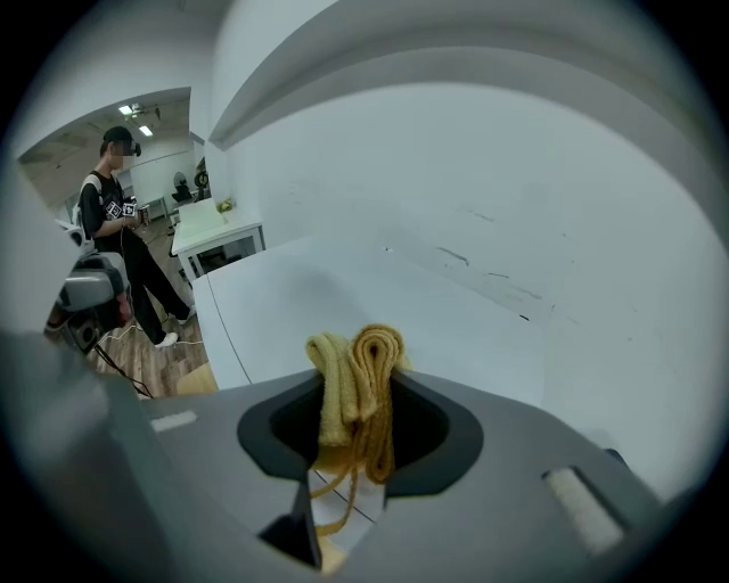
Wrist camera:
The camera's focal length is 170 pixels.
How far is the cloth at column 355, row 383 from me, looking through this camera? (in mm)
81 mm.

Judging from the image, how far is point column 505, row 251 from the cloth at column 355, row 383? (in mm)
354 mm.

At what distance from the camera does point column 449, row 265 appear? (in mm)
363 mm.

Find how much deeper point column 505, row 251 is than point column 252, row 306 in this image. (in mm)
98 mm.

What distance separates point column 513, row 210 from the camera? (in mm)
235 mm.

